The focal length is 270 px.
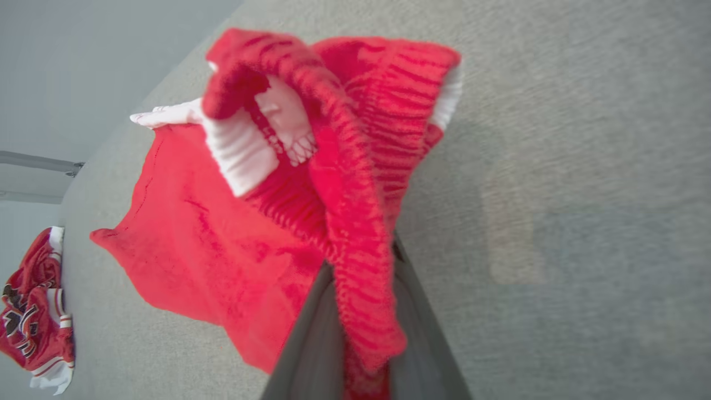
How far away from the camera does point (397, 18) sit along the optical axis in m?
0.169

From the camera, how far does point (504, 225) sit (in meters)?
0.128

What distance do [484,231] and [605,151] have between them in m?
0.060

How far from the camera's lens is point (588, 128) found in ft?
0.384

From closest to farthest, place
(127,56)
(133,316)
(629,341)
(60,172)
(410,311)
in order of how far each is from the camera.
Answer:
(410,311), (629,341), (133,316), (127,56), (60,172)

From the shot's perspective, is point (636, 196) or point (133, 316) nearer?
point (636, 196)

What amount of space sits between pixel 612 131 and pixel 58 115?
3.528 feet

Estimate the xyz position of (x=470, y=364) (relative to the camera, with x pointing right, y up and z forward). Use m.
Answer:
(0.054, -0.079, 0.129)

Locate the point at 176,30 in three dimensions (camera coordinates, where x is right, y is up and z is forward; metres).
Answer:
(-0.377, 0.354, 0.559)

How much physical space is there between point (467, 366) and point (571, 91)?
136 mm

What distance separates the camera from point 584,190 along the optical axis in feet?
0.379

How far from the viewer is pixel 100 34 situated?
52.2 centimetres

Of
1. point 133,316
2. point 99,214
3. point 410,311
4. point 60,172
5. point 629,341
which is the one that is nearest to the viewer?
point 410,311

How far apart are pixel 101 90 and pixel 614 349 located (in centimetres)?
97.1

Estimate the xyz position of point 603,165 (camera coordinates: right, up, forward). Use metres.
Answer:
(0.105, 0.014, 0.113)

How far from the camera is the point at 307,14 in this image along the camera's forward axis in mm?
212

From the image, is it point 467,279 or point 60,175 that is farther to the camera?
point 60,175

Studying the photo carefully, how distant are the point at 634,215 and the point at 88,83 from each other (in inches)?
37.35

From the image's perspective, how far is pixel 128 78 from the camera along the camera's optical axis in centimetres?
63.7

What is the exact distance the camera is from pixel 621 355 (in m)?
0.105

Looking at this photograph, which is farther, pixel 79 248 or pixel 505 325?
pixel 79 248

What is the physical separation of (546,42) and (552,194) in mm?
74

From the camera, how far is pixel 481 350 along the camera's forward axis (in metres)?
0.128
